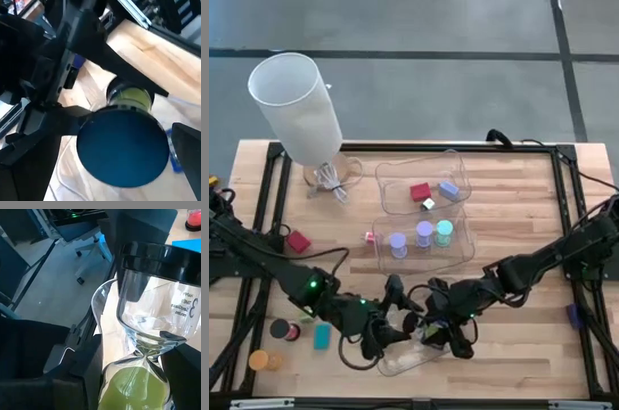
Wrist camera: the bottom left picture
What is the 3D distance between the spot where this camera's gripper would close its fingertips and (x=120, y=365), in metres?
0.03

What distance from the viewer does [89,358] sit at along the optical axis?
73 mm

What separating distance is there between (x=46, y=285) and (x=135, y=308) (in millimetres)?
1847

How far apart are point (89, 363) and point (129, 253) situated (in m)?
0.05

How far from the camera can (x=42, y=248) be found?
2.29 meters

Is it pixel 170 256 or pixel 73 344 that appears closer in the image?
pixel 170 256

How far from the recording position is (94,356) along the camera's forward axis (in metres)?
0.08

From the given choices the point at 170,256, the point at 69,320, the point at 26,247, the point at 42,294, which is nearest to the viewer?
the point at 170,256

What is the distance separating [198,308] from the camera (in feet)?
0.23

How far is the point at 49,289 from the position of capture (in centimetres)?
178.2

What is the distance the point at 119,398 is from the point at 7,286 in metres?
2.05

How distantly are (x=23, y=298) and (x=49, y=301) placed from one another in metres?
0.35

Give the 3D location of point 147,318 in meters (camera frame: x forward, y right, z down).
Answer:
(0.073, 0.019, 0.004)

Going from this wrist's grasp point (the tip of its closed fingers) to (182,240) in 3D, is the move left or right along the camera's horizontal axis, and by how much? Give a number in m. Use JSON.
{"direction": "right", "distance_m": 0.151}

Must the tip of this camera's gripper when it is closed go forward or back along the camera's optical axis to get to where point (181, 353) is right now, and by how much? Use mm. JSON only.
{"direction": "back", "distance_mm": 33}

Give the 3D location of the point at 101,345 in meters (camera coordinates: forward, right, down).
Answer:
(0.090, 0.001, 0.018)

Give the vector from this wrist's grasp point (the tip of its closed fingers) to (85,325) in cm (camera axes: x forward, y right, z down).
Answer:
(21.8, -4.7, 1.1)

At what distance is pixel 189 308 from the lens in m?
0.07

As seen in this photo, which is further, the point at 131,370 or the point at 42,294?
the point at 42,294

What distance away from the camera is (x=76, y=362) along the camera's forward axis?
0.230ft

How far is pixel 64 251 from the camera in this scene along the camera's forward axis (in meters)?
2.05

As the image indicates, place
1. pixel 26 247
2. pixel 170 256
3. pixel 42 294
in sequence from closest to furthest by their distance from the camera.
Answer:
pixel 170 256 → pixel 42 294 → pixel 26 247

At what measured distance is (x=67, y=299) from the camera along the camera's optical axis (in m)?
1.60

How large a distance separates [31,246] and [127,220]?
261.3cm

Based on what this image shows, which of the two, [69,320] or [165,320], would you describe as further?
[69,320]

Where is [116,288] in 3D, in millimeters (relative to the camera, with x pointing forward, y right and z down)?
(361, 33, -42)
